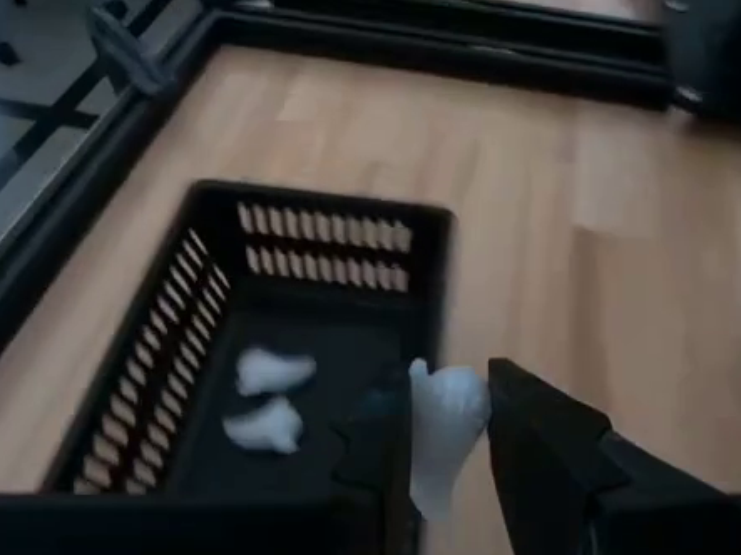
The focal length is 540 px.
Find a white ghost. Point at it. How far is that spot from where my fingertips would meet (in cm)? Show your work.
Where the fingertips would meet: at (462, 387), depth ~ 11.0 cm
White ghost: at (261, 430), depth ~ 21.4 cm
Ahead = object depth - fingertip depth = 21.4 - 11.0 = 10.4 cm
Right of the fingertips ~ -7.0 cm
Down from the fingertips ~ 3.6 cm
Straight-line distance = sqrt(ahead**2 + right**2 + down**2) = sqrt(10.4**2 + (-7.0)**2 + 3.6**2) = 13.0 cm
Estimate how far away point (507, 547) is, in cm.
20.0
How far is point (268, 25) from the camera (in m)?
0.359
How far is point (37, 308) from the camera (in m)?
0.251
